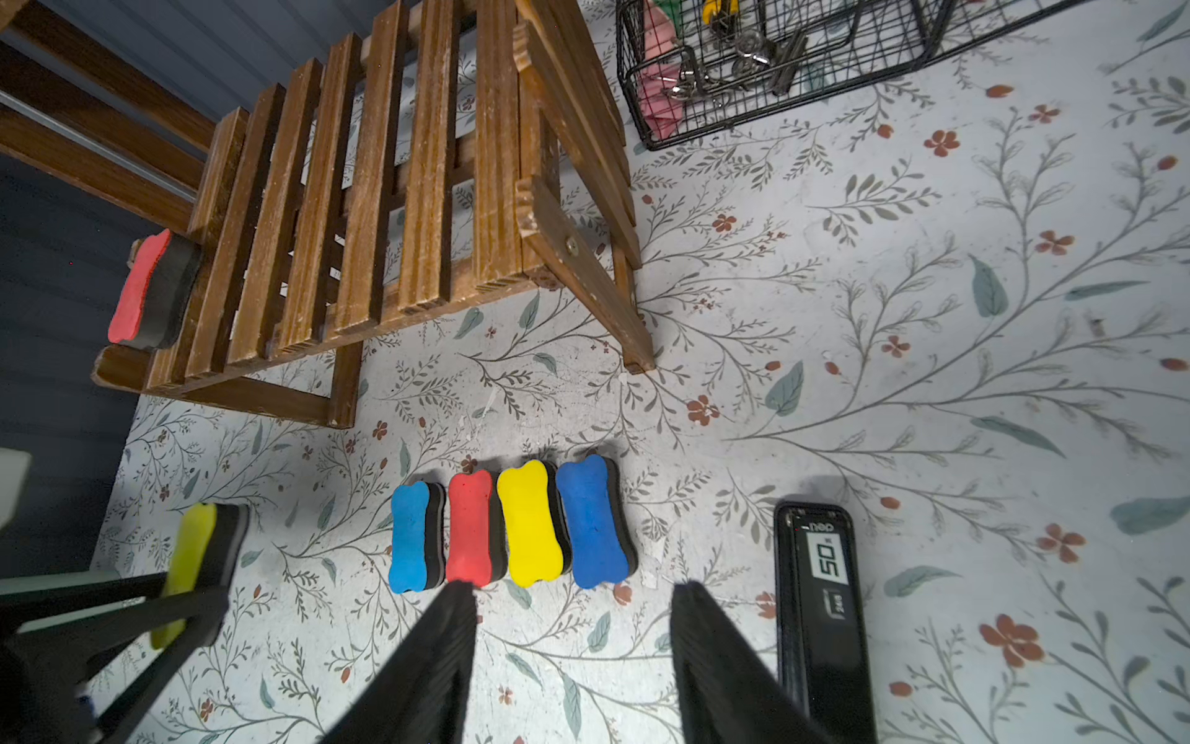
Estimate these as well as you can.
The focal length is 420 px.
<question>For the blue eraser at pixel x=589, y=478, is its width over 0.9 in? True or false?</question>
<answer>True</answer>
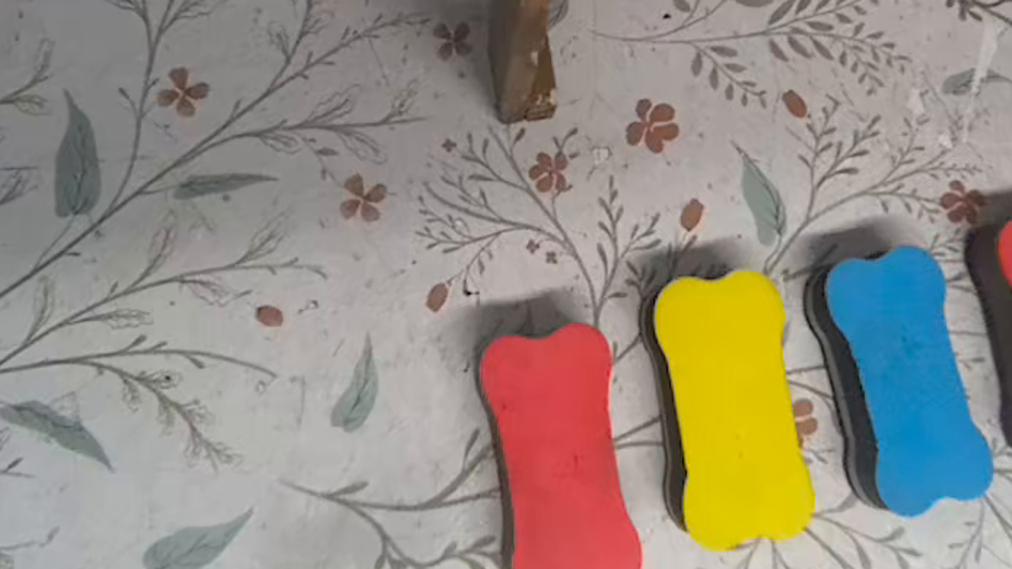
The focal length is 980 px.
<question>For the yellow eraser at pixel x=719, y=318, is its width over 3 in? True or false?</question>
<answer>False</answer>
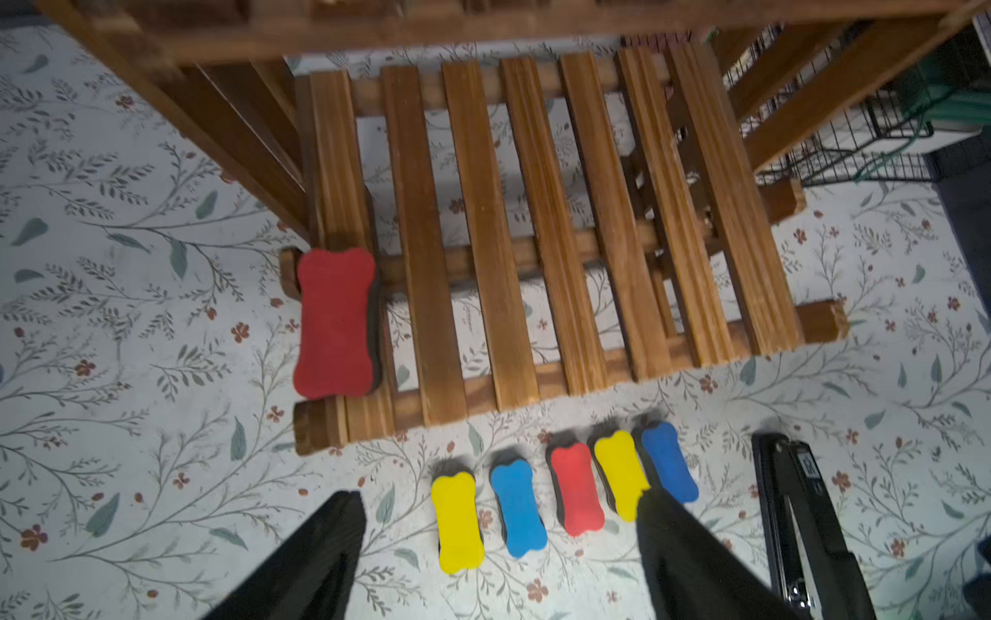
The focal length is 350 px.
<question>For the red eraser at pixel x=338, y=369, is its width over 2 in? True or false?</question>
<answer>False</answer>
